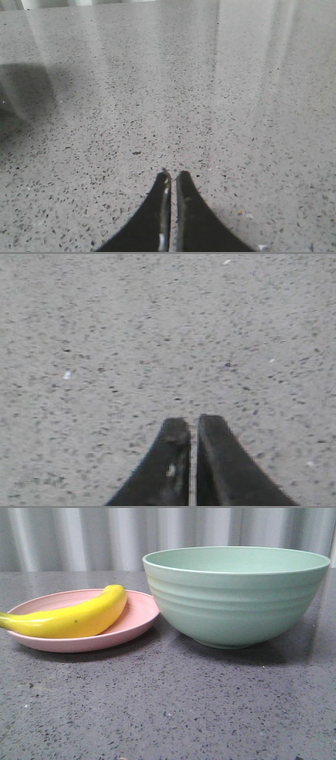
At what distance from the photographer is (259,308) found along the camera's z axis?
240 mm

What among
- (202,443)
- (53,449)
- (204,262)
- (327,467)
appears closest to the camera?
(202,443)

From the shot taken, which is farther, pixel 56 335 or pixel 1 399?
pixel 56 335

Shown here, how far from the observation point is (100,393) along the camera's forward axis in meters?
0.206

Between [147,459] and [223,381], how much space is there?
0.114 m

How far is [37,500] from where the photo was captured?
0.170 m

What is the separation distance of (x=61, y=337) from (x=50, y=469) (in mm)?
80

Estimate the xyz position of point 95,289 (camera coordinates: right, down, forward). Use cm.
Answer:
(-3.9, -4.8, 27.3)

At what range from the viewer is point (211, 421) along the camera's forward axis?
0.111 m

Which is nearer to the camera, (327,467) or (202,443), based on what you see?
(202,443)

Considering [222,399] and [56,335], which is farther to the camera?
[56,335]

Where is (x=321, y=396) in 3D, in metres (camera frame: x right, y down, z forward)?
(0.057, 0.006, 0.189)

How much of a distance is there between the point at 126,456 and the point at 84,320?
9.4cm

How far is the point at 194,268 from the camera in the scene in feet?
0.915

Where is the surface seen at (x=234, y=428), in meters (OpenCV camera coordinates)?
(0.024, 0.017, 0.183)

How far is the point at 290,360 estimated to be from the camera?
0.681ft

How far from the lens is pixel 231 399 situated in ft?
0.636

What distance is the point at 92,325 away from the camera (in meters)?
0.246

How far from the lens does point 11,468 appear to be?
182mm

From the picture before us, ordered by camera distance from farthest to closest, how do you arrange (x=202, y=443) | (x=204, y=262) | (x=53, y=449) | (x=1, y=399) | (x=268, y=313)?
(x=204, y=262) > (x=268, y=313) > (x=1, y=399) > (x=53, y=449) > (x=202, y=443)

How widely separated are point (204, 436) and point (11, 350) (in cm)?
15.8

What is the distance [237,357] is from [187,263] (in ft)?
0.303

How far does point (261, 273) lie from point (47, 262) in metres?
0.129
